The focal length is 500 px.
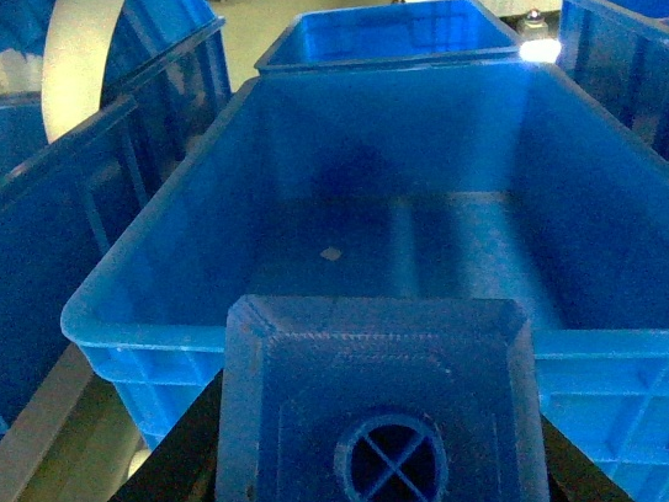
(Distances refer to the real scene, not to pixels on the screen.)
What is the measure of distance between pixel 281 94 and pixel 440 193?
9.03 inches

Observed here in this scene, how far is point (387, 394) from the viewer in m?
0.064

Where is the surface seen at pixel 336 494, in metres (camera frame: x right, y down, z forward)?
(0.000, 0.030, 0.061)

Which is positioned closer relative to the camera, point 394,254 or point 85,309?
point 85,309

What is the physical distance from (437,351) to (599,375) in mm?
167

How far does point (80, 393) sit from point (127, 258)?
181 millimetres

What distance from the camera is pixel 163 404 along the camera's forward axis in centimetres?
23.9

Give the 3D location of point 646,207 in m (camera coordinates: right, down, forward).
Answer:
(0.194, -0.027, 0.313)

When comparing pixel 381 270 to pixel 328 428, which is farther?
pixel 381 270

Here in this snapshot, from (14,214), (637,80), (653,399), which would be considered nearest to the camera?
(653,399)

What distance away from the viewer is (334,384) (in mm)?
64

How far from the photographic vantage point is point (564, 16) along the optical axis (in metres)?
0.869

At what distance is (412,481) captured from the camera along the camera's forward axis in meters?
0.061

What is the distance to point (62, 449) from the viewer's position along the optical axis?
35.8 cm

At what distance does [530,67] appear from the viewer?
532 millimetres

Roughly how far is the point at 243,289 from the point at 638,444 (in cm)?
35.1

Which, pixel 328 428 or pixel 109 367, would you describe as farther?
pixel 109 367

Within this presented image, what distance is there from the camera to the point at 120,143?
55.2 cm

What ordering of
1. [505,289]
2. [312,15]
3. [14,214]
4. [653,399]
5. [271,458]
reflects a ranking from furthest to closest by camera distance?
[312,15]
[505,289]
[14,214]
[653,399]
[271,458]

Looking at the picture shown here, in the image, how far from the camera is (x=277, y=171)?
2.036ft

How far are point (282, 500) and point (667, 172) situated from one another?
0.327 m

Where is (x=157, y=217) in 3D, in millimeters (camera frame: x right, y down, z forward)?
(-111, -21, 308)

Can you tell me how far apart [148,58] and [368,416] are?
2.359 ft
